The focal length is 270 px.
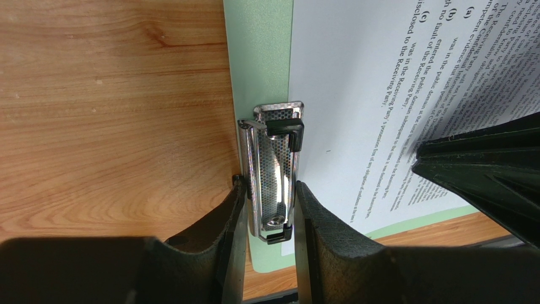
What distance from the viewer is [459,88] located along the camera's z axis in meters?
0.15

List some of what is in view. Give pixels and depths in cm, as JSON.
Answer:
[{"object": "silver-black clip", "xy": [276, 171], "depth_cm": 13.6}]

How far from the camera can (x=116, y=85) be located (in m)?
0.10

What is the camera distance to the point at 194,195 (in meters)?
0.15

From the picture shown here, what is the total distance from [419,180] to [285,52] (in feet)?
0.50

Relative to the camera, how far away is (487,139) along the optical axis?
0.14m

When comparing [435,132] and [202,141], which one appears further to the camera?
[435,132]

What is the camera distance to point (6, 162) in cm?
10.8

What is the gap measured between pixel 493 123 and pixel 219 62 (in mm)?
182

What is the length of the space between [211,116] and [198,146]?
0.02 meters

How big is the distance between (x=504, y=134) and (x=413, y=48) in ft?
0.22

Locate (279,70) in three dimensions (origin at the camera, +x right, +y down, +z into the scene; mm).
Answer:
(2, -34, 110)

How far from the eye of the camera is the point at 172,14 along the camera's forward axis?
0.290 feet

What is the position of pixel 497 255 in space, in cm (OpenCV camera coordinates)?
(2.7, 1.2, 3.3)

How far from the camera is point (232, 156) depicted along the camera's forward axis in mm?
138

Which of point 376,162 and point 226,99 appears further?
point 376,162

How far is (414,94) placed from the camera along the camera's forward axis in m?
0.14
